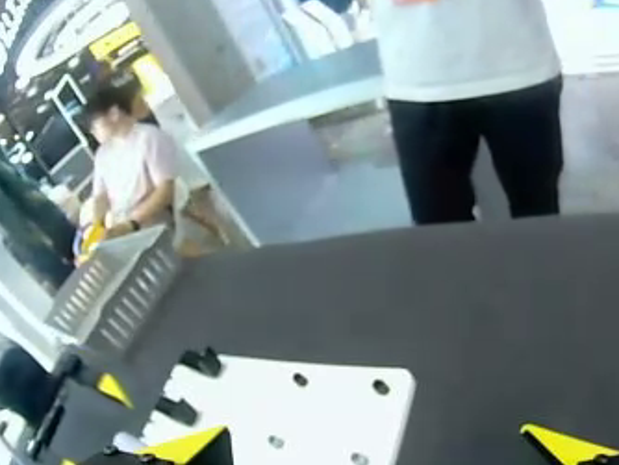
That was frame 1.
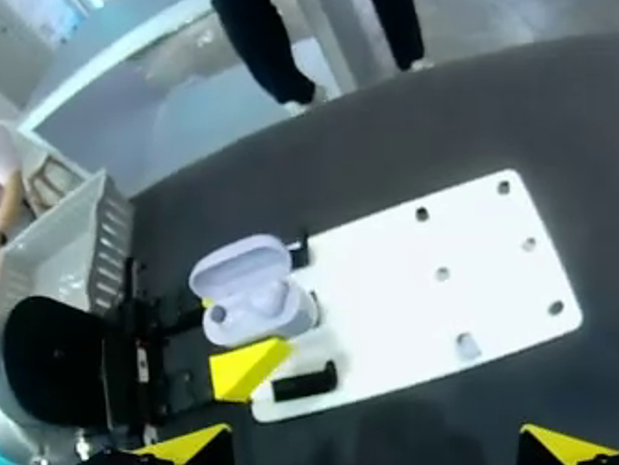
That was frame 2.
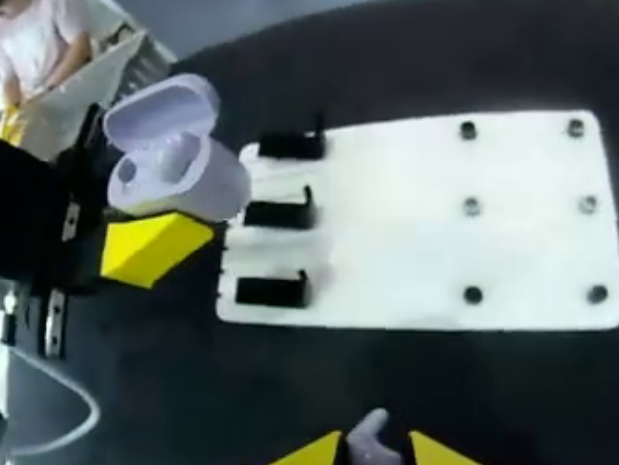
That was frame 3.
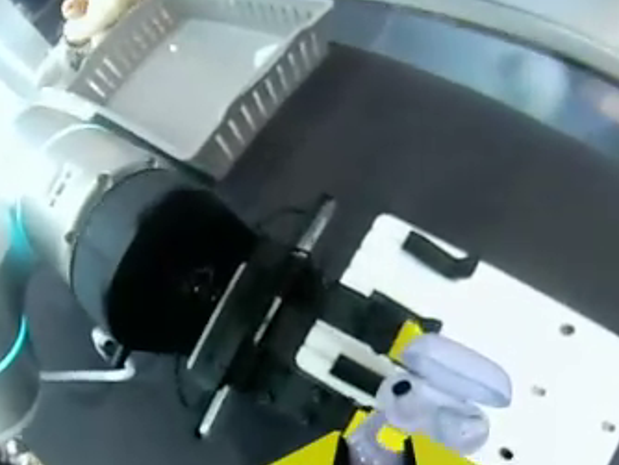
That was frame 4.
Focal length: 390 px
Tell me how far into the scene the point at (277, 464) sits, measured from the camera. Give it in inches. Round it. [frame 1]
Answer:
About 11 inches.
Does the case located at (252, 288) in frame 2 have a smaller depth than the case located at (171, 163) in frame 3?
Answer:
No.
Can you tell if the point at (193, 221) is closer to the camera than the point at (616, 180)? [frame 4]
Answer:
Yes.
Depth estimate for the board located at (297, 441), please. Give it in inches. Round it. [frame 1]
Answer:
About 11 inches.
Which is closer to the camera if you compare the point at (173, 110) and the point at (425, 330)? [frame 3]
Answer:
The point at (173, 110).
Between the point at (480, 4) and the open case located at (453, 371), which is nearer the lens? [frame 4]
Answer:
The open case located at (453, 371).
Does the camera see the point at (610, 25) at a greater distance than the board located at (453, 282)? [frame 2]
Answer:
Yes.
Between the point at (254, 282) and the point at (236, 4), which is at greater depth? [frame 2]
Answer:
The point at (236, 4).
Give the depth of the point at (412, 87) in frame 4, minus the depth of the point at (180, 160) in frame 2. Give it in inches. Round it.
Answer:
-55 inches.
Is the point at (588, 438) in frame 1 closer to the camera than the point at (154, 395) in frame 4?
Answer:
Yes.
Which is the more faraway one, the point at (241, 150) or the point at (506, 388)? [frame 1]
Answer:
The point at (241, 150).
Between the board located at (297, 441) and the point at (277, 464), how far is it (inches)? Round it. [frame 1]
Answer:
About 1 inch.
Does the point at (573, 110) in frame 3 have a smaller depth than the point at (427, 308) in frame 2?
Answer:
Yes.
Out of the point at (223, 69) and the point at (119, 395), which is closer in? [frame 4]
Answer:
The point at (119, 395).
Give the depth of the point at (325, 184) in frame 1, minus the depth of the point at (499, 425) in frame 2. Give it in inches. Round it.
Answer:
83 inches.
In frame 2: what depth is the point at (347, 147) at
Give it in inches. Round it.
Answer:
About 17 inches.
